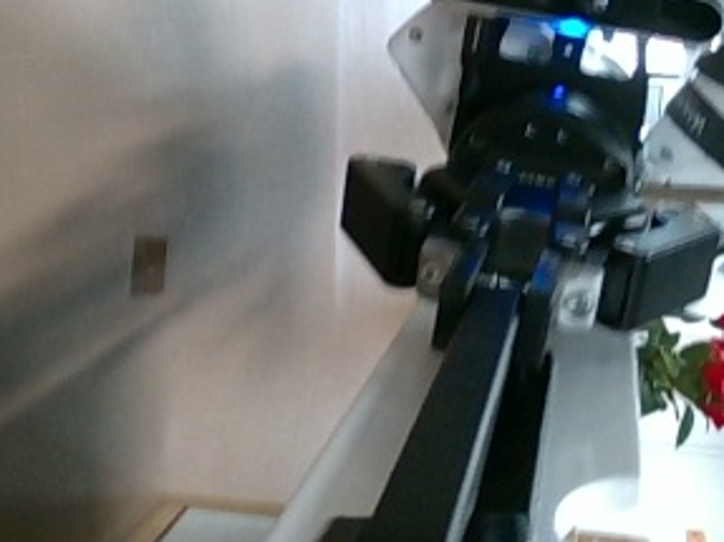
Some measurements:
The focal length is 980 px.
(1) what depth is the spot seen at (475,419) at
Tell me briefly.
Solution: Somewhere near 18.2 centimetres.
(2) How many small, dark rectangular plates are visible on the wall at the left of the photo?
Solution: There is one small, dark rectangular plate on the wall.
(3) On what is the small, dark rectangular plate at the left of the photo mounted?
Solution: On the wall
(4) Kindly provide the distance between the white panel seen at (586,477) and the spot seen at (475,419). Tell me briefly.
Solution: Looks like 5.7 centimetres.
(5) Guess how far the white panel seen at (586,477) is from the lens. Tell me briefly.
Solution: Around 22.6 centimetres.
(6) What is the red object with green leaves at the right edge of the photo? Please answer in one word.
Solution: Flower
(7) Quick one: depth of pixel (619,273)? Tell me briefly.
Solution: That's 30.3 centimetres.
